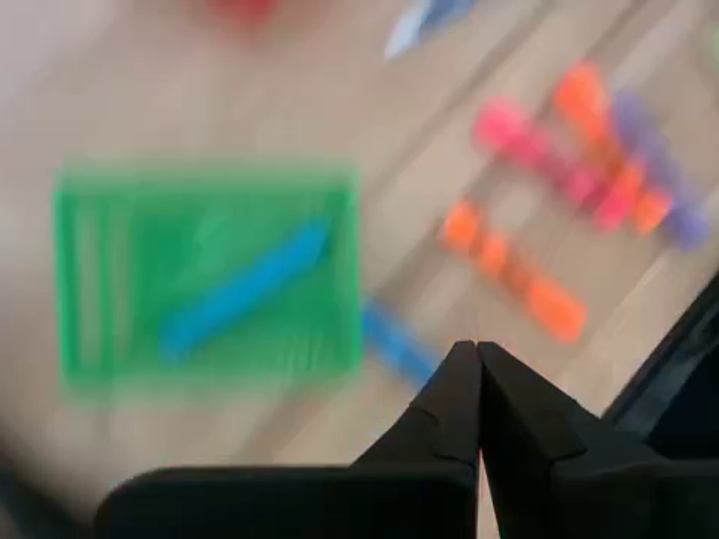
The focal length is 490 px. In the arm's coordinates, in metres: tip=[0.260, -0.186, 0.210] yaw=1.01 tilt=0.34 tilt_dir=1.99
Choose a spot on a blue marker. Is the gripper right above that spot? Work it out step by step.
Blue marker: at (244, 289)
Going straight down, the gripper lands at: (378, 280)
Offset right in the image ≈ -0.085 m
Offset up in the image ≈ -0.004 m
Image right, in the arm's axes = (cos(yaw), sin(yaw)) = (cos(1.01), sin(1.01)) = (0.532, 0.847)
Image up, in the arm's axes = (-sin(yaw), cos(yaw)) = (-0.847, 0.532)
Move = offset right · image right + offset up · image up = -0.085 · (0.532, 0.847) + (-0.004) · (-0.847, 0.532) = (-0.042, -0.074) m
Goal = tip + move = (0.260, -0.186) + (-0.042, -0.074) = (0.218, -0.260) m
Distance to move = √((-0.042)² + (-0.074)²) = 0.085 m
Lined up (within 0.02 m)? 0.085 ≥ 0.02, so no
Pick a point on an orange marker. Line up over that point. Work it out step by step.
Orange marker: at (511, 270)
Going straight down, the gripper lands at: (378, 280)
Offset right in the image ≈ 0.091 m
Offset up in the image ≈ 0.006 m
Image right, in the arm's axes = (cos(yaw), sin(yaw)) = (cos(1.01), sin(1.01)) = (0.532, 0.847)
Image up, in the arm's axes = (-sin(yaw), cos(yaw)) = (-0.847, 0.532)
Move = offset right · image right + offset up · image up = 0.091 · (0.532, 0.847) + 0.006 · (-0.847, 0.532) = (0.043, 0.080) m
Goal = tip + move = (0.260, -0.186) + (0.043, 0.080) = (0.303, -0.106) m
Distance to move = √(0.043² + 0.080²) = 0.091 m
Lined up before moving (within 0.02 m)? 0.091 ≥ 0.02, so no
